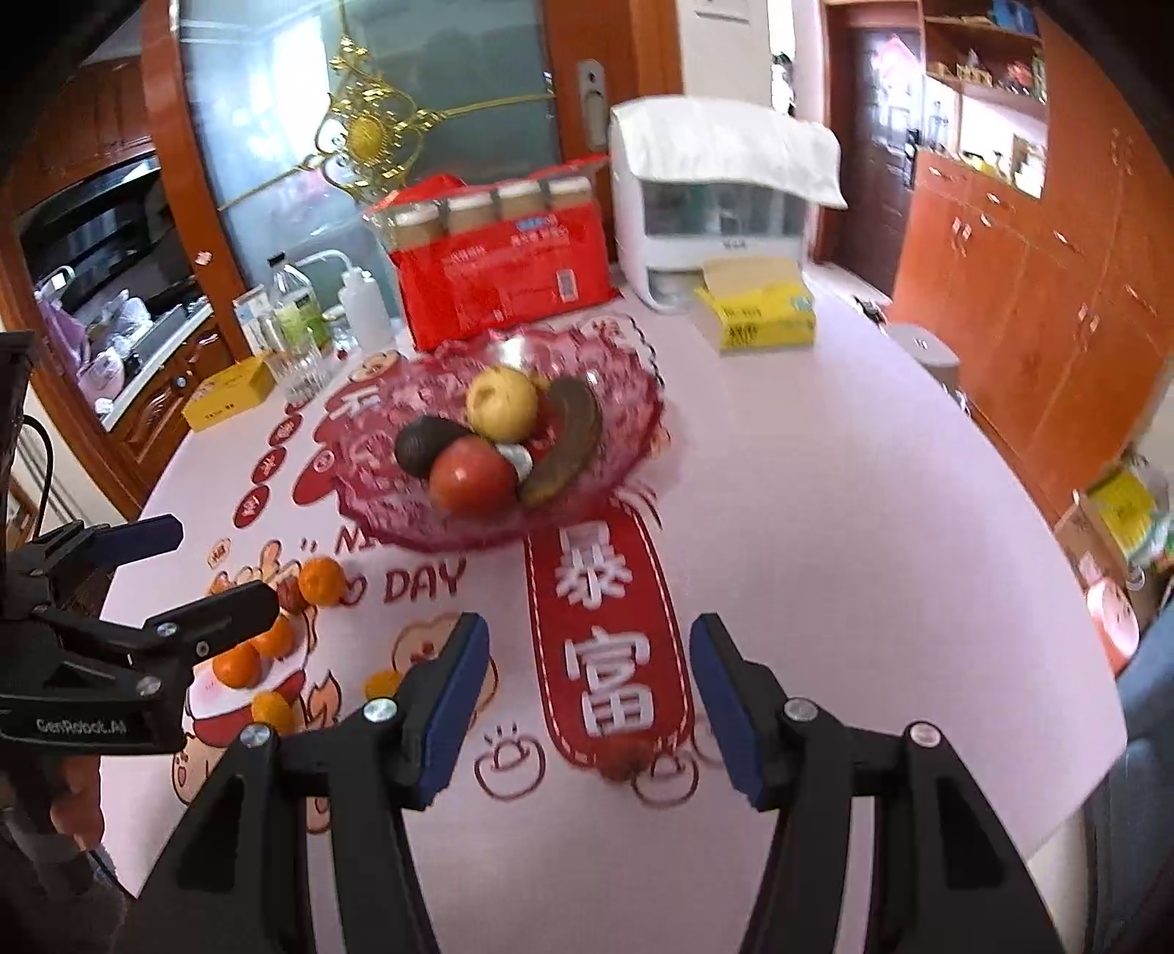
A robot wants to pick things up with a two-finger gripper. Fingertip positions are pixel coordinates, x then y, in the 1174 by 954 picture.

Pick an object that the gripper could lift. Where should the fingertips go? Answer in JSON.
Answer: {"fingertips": [[316, 621], [343, 561]]}

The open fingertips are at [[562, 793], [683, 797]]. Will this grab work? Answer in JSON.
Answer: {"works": false, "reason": "misses"}

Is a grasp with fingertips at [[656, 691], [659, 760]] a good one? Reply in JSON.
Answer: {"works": false, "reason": "finger_hits_object"}

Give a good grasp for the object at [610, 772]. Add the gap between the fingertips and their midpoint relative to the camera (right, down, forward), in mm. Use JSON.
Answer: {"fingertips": [[624, 798], [624, 727]], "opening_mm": 44, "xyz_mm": [21, 149, 229]}

